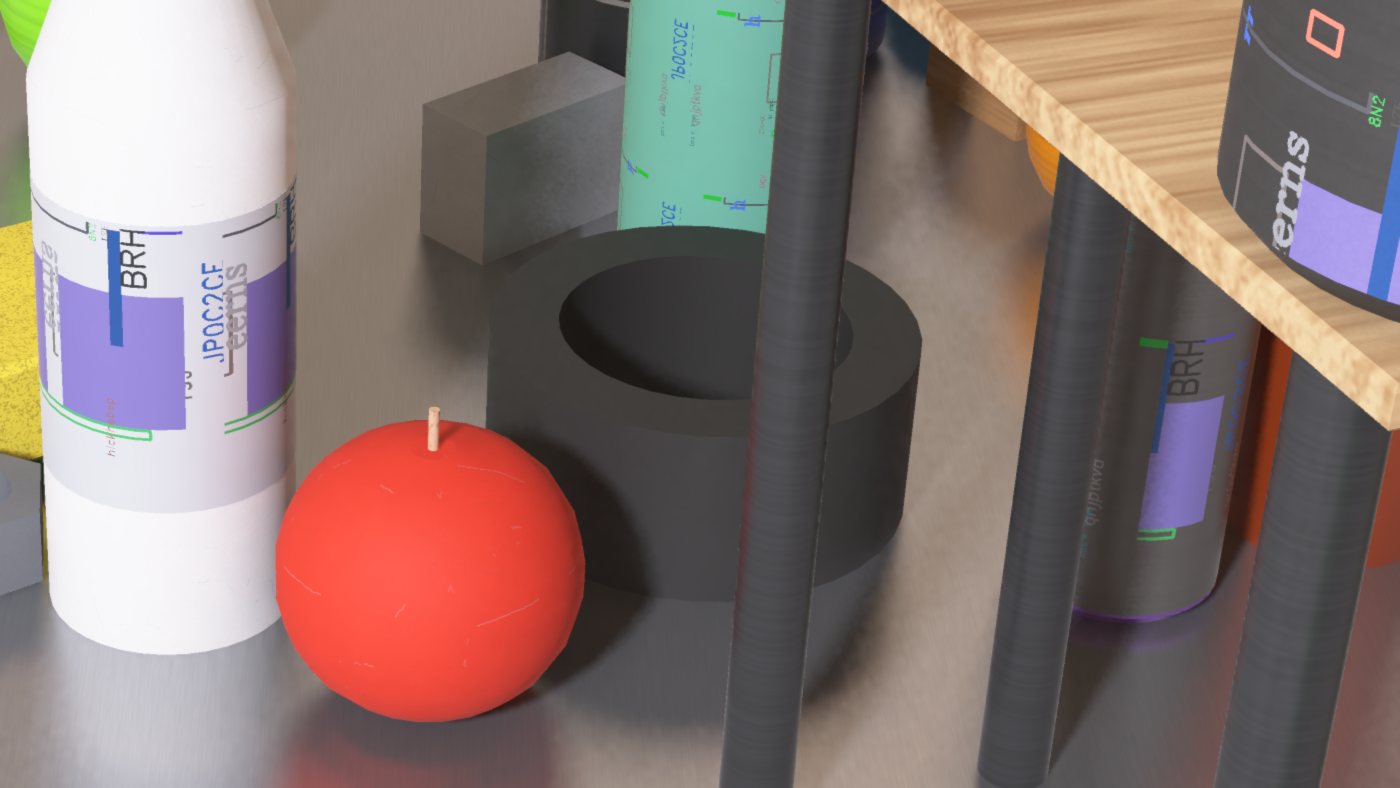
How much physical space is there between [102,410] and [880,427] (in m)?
0.193

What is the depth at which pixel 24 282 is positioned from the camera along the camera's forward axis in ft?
2.743

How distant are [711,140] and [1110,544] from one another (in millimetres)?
173

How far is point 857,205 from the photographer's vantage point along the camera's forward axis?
98.8cm

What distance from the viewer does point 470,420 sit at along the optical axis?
861mm

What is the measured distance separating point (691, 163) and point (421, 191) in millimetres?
104

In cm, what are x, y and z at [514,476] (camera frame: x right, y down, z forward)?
(-4.2, 1.9, 72.0)

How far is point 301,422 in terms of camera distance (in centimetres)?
85.4

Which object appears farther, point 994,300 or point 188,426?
point 994,300

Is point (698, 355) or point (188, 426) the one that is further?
point (698, 355)

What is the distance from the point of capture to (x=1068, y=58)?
0.539 m

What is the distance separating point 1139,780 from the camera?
2.426 ft

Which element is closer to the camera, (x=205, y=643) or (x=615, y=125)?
(x=205, y=643)

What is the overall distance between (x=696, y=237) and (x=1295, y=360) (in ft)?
1.309

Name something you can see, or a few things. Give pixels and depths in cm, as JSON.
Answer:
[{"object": "block", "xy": [522, 157], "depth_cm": 93.2}]

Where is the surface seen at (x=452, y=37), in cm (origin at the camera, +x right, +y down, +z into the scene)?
(-8.4, -12.1, 107.8)

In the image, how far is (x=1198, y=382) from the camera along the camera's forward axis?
0.758 meters

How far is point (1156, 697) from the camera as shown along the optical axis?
2.523ft
